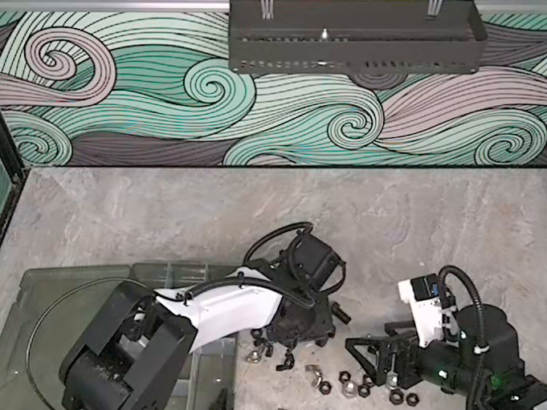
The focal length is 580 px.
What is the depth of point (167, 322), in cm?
53.7
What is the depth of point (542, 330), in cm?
99.4
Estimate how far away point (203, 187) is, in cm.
120.9
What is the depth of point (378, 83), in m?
1.125
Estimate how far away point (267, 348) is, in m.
0.961
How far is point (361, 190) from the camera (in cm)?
120.9
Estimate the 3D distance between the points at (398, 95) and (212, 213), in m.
0.434
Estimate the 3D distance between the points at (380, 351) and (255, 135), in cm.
58.6
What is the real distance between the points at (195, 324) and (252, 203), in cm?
63.2
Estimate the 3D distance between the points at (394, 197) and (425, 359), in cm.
48.8
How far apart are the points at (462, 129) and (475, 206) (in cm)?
16.5
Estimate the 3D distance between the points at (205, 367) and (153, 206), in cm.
37.1
